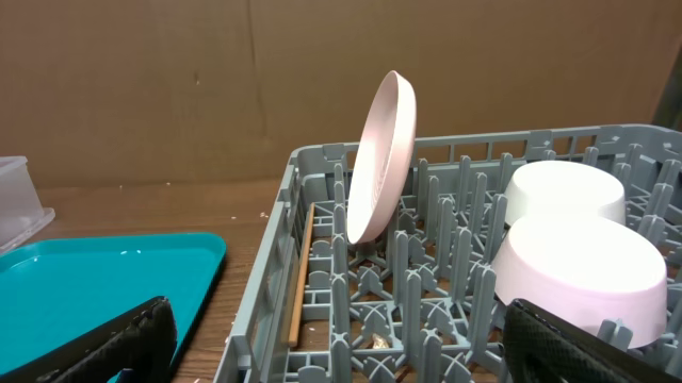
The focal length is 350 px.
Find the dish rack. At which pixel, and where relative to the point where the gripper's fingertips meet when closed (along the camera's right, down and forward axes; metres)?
(266, 287), offset (-0.051, 0.036, 0.155)

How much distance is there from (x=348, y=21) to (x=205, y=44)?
230 millimetres

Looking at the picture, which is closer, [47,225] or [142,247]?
[142,247]

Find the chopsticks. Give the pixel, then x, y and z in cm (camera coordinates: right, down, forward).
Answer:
[301, 278], at (-3.8, 9.0, 35.2)

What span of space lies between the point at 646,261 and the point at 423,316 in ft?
0.54

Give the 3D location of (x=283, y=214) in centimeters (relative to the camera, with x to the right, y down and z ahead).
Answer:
(-5.1, 2.3, 32.8)

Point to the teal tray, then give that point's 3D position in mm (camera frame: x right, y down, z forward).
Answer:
[96, 278], at (-286, 105, 406)

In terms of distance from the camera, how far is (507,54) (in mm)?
531

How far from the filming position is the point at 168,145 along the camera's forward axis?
0.63 metres

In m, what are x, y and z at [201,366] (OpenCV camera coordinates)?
(-0.116, 0.151, 0.293)

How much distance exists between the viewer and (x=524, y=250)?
25.7 cm

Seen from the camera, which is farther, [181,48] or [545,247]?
[181,48]

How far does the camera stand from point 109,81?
58.2cm

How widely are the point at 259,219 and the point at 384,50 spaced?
0.32 meters

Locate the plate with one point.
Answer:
(379,160)

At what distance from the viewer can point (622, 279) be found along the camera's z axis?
0.726 ft

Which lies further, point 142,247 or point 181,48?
point 181,48

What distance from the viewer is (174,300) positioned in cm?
36.4

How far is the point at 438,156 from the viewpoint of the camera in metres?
0.49

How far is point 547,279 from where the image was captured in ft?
0.78

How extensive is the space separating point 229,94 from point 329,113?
0.17m
